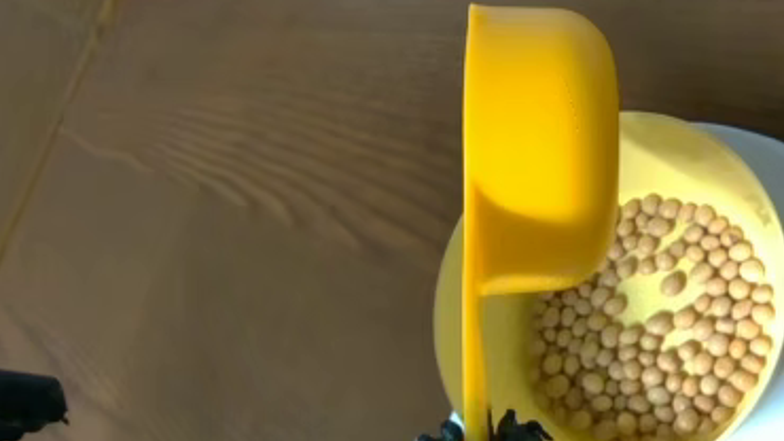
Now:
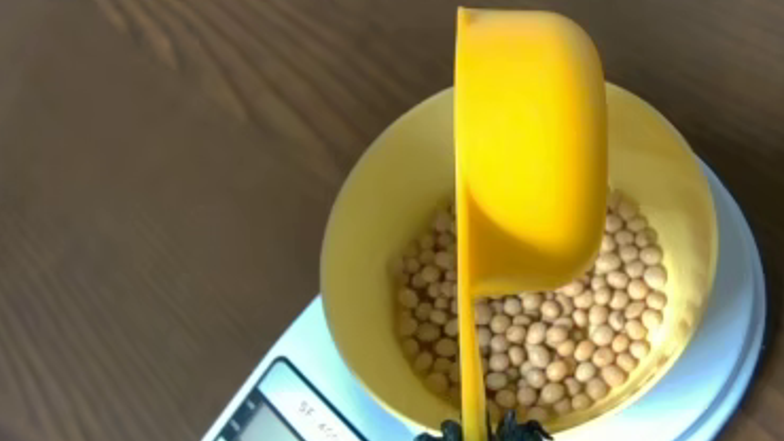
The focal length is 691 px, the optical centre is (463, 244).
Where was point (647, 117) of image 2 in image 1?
[675, 130]
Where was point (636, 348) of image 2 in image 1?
[757, 346]
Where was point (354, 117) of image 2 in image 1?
[446, 211]
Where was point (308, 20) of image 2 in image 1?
[382, 140]
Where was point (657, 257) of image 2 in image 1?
[748, 251]
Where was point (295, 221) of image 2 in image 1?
[426, 322]
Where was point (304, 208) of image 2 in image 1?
[430, 308]
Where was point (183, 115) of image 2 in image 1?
[310, 262]
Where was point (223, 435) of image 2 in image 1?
out of view
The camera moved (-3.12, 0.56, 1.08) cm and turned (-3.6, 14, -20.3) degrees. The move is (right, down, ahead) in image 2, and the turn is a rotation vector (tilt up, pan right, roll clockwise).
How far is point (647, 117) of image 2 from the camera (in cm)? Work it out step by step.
Same point in image 1: (675, 130)
Lens distortion: small
Corrected for the turn = (675, 130) rotated by (3.6, -14, 20.3) degrees = (537, 141)
Parallax in x = 537 - 647 = -110 px
Pixels from centre = 537 - 463 = 74 px
Depth = (focal length × move right - pixels from centre × move ahead) / parallax = (691 × (-3.12) - 74 × 1.08) / (-110) = (-2155.92 - 79.92) / (-110) = -2235.84 / (-110) = 20.3 cm
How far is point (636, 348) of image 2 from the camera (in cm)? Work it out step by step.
Same point in image 1: (757, 346)
Lens distortion: small
Corrected for the turn = (757, 346) rotated by (3.6, -14, 20.3) degrees = (533, 358)
Parallax in x = 533 - 636 = -103 px
Pixels from centre = 533 - 463 = 70 px
Depth = (focal length × move right - pixels from centre × move ahead) / parallax = (691 × (-3.12) - 70 × 1.08) / (-103) = (-2155.92 - 75.6) / (-103) = -2231.52 / (-103) = 21.7 cm
